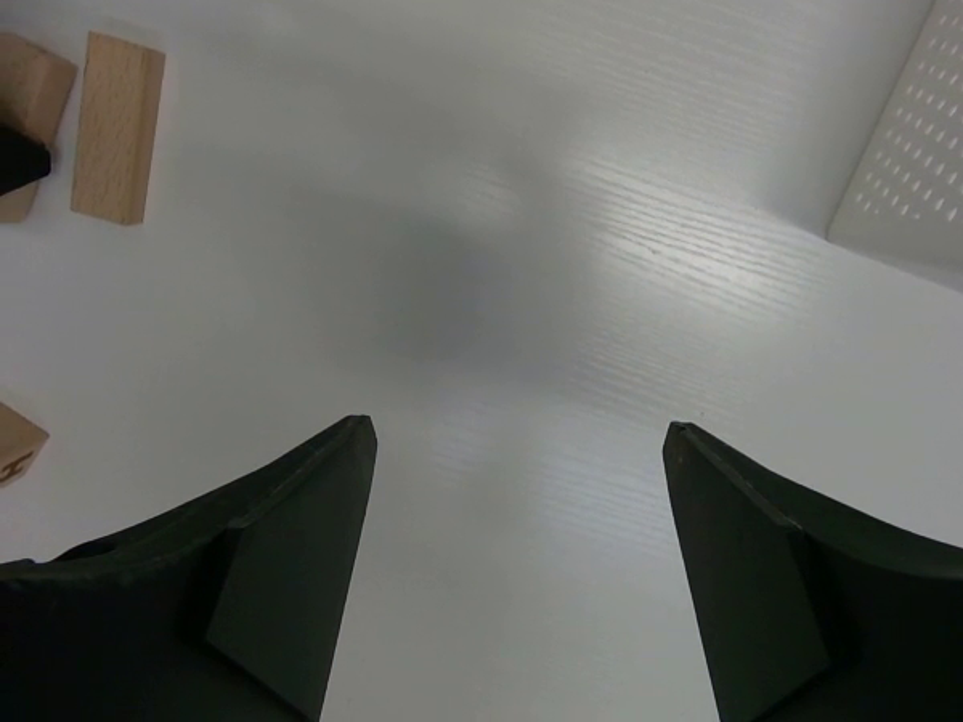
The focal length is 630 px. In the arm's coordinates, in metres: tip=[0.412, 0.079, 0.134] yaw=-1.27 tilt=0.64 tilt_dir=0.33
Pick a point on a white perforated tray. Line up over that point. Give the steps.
White perforated tray: at (933, 204)
Spot straight below the gripper: (523, 324)
Gap right in the picture ≈ 0.139 m
Gap up in the picture ≈ 0.054 m
Picture right, in the arm's axes = (cos(yaw), sin(yaw)) = (cos(-1.27), sin(-1.27)) = (0.296, -0.955)
Picture up, in the arm's axes = (-sin(yaw), cos(yaw)) = (0.955, 0.296)
Move = gap right * picture right + gap up * picture up = 0.139 * (0.296, -0.955) + 0.054 * (0.955, 0.296) = (0.093, -0.117) m
Goal = tip + move = (0.412, 0.079) + (0.093, -0.117) = (0.505, -0.038) m
Distance to move = sqrt(0.093^2 + (-0.117)^2) = 0.149 m
Lined up already (within 0.02 m)? 0.149 >= 0.02, so no
